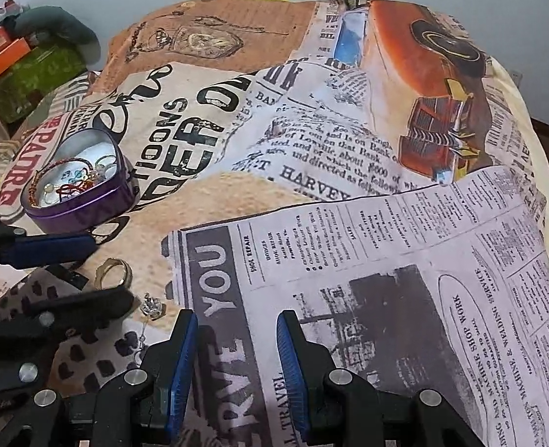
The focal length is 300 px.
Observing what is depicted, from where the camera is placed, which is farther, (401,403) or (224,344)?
(224,344)

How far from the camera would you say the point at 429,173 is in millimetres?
228

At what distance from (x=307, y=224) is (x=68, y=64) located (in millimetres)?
1772

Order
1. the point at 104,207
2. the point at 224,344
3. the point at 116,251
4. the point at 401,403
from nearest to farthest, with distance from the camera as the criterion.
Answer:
the point at 401,403
the point at 224,344
the point at 116,251
the point at 104,207

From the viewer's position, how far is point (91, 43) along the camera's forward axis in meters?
1.255

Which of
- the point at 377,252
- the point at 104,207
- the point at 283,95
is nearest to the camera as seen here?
the point at 377,252

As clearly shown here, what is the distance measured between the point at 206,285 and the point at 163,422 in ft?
0.297

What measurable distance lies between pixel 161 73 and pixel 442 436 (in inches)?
16.69

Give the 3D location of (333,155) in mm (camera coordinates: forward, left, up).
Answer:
(218, -44, 50)

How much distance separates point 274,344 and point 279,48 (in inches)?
19.00

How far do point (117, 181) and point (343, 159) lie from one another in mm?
168

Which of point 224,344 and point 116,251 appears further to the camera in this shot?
point 116,251

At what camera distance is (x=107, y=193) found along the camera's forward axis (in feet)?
0.665

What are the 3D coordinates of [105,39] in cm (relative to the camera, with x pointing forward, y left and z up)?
(123.7, 86.8, 103.5)

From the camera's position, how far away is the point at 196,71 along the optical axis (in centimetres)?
34.3

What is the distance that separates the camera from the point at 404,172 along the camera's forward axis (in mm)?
224

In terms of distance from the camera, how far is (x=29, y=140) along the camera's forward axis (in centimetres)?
27.9

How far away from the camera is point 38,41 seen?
952mm

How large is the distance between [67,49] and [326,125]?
5.666ft

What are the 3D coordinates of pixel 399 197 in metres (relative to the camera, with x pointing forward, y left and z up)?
(0.211, -0.092, 0.020)

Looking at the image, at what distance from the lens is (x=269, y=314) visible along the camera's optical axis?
0.139 metres

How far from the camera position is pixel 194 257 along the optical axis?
0.515ft

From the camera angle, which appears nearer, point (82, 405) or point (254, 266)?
point (82, 405)
